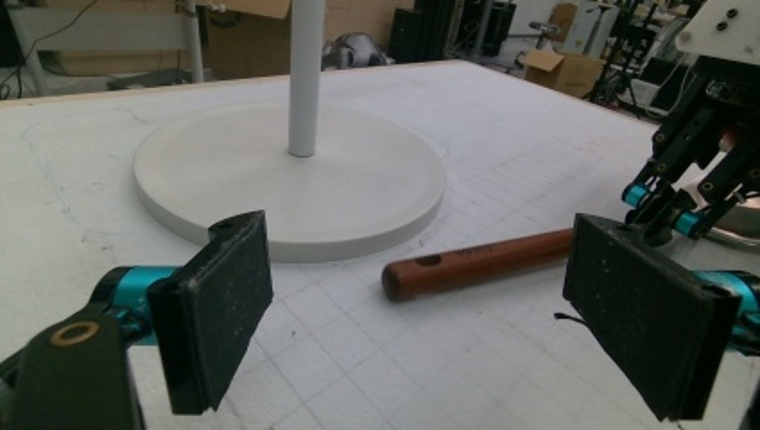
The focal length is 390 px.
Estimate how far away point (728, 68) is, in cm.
21.0
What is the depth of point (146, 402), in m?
0.13
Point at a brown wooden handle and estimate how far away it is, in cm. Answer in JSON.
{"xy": [479, 262], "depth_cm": 19.7}
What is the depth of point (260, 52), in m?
2.13
